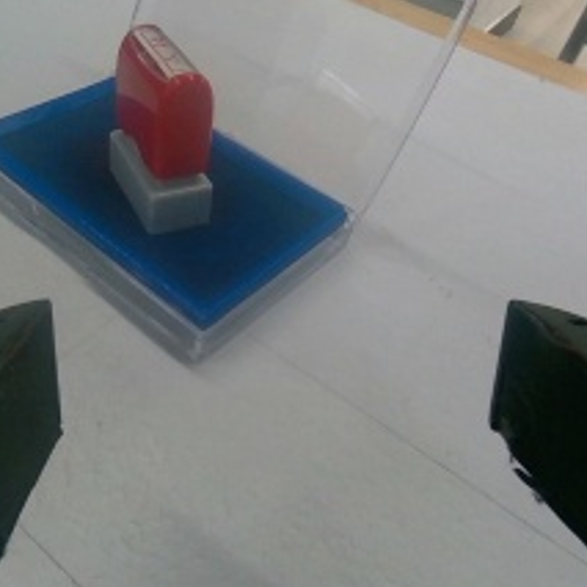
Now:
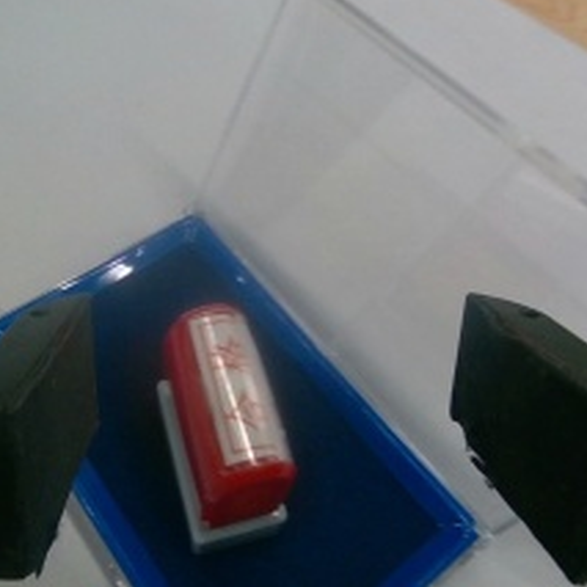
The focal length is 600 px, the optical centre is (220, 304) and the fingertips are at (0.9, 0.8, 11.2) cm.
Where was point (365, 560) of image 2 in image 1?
[272, 232]
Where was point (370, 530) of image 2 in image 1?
[273, 219]
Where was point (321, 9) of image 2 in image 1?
out of view
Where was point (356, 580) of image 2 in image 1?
[267, 241]
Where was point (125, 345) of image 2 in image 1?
[77, 137]
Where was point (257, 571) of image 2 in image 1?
[196, 242]
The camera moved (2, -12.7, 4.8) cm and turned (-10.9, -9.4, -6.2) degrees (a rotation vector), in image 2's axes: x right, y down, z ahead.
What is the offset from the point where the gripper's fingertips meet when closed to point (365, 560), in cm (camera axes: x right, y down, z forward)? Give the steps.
Same point in image 1: (272, 232)
Lens distortion: small
Corrected for the turn = (272, 232) rotated by (10.9, 9.4, 6.2) degrees = (393, 120)
Parallax in y = 120 - 560 = -440 px
Pixels from centre = 120 - 304 = -184 px
Depth = (focal length * move down - pixels from centre * move ahead) / parallax = (600 * (-12.7) - (-184) * 4.8) / (-440) = (-7620 - (-883.2)) / (-440) = -6736.8 / (-440) = 15.3 cm
Right of the camera = (x - centre x) * depth / focal length = (365 - 220) * 15.3 / 600 = 3.7 cm
Down from the camera = (y - centre y) * depth / focal length = (560 - 304) * 15.3 / 600 = 6.5 cm
From the fingertips = (right, down, depth) - fingertips = (3.7, 6.5, 15.3) - (0.9, 0.8, 11.2) = (2.8, 5.7, 4.1) cm
Would the fingertips close on that exact spot? no
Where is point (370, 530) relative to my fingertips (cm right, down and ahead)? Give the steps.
Same point in image 1: (273, 219)
Lens distortion: small
Corrected for the turn = (273, 219) rotated by (10.9, 9.4, 6.2) degrees = (396, 106)
Parallax in y = 106 - 530 = -424 px
Pixels from centre = 106 - 304 = -198 px
Depth = (focal length * move down - pixels from centre * move ahead) / parallax = (600 * (-12.7) - (-198) * 4.8) / (-424) = (-7620 - (-950.4)) / (-424) = -6669.6 / (-424) = 15.7 cm
Right of the camera = (x - centre x) * depth / focal length = (370 - 220) * 15.7 / 600 = 3.9 cm
Down from the camera = (y - centre y) * depth / focal length = (530 - 304) * 15.7 / 600 = 5.9 cm
From the fingertips = (right, down, depth) - fingertips = (3.9, 5.9, 15.7) - (0.9, 0.8, 11.2) = (3.0, 5.1, 4.5) cm
Would the fingertips close on that exact spot? no
